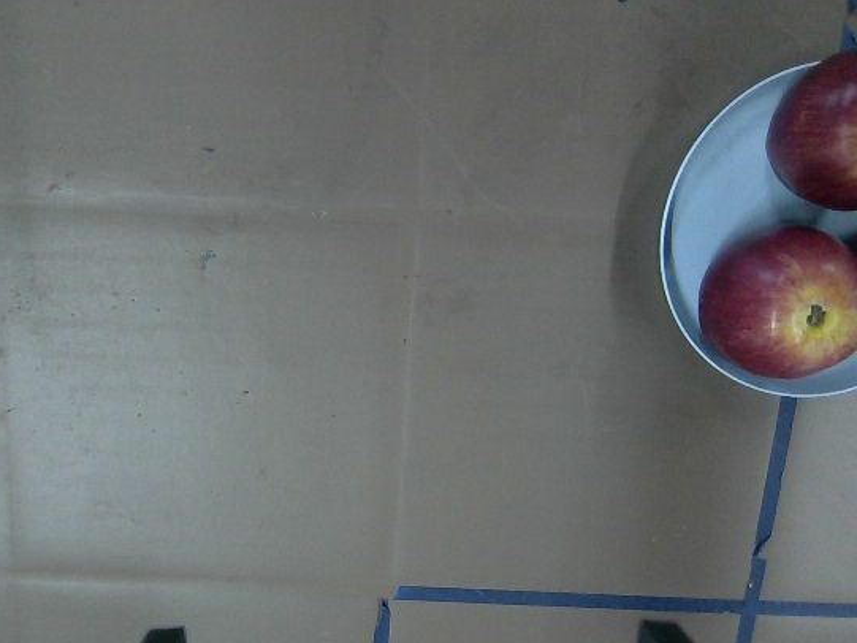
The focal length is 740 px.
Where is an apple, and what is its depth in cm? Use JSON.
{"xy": [778, 298], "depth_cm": 36.0}
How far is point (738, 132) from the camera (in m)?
0.399
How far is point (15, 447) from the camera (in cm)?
44.7
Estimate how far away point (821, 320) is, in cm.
35.6
